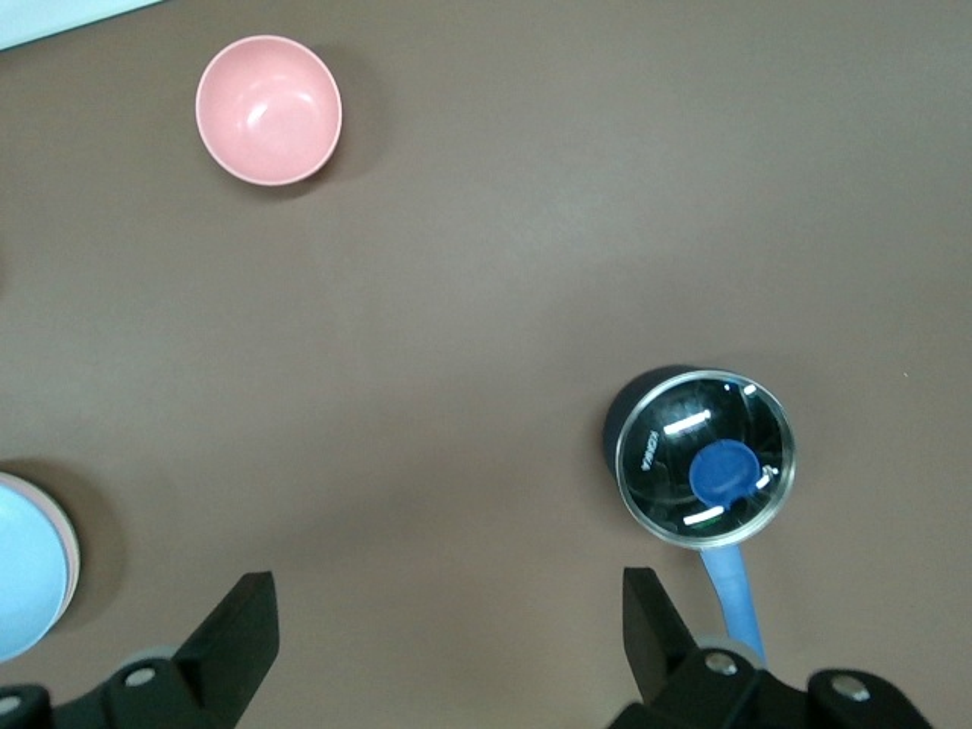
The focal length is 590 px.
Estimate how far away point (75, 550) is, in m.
0.62
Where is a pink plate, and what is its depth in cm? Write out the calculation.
Pixel: (268, 99)
Endpoints: (268, 35), (268, 184)
Span in pixels = 184 - 35 = 149 px
Physical span ≈ 13.9 cm
Depth = focal length · physical span / span in pixels = 590 · 13.9 / 149 = 55.0 cm
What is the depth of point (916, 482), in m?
0.65
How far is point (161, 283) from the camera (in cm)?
62.2
